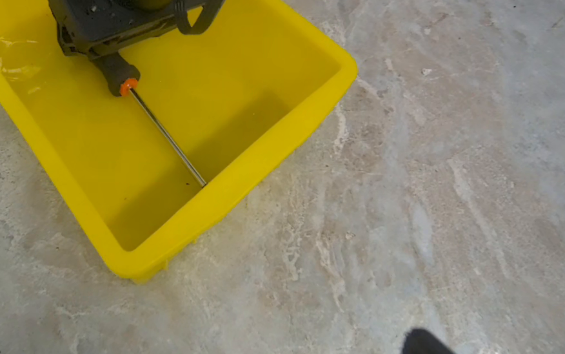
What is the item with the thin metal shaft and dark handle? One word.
Screwdriver
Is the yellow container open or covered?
Open at the top
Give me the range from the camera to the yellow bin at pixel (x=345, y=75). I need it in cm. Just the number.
26.4
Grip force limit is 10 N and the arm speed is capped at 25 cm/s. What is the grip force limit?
The grip force limit is 10 N.
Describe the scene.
A yellow plastic container sits on a mottled grey and beige stone-like surface. Inside it are a tool with a dark handle, an orange collar and a thin metal shaft, and part of a black object at the top edge of the view. The surface to the right is mostly clear, with a dark blurry shape at the bottom edge.
